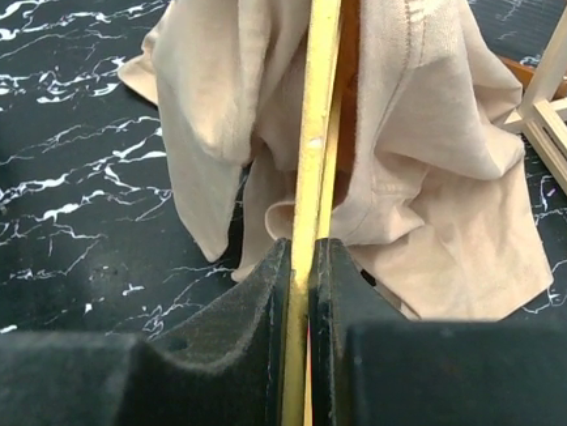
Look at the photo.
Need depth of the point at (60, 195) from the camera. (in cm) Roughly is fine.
Roughly 47 centimetres
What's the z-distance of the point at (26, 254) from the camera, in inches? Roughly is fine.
Roughly 17 inches
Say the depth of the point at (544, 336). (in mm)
Roughly 32 millimetres
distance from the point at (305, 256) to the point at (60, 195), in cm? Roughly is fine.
Roughly 40 centimetres
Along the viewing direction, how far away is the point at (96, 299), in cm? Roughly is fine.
Roughly 42 centimetres
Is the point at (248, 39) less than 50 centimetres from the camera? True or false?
True
